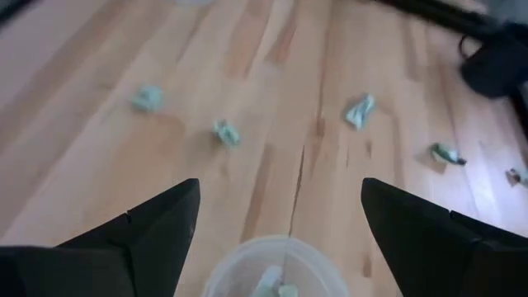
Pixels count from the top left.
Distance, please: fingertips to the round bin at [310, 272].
13.2 cm

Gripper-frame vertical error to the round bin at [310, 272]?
down by 11.0 cm

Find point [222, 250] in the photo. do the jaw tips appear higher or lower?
higher

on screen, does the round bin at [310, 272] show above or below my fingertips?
below

